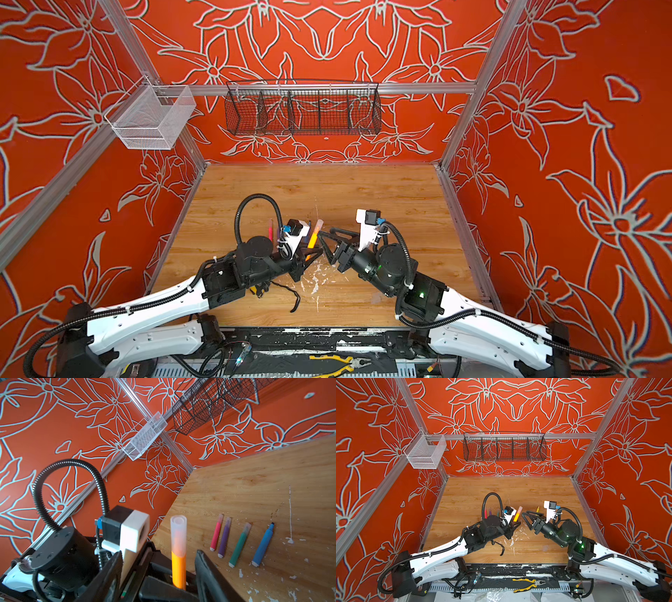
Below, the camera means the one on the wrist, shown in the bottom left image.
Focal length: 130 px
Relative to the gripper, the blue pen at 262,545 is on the right.
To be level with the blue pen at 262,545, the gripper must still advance 16 cm.
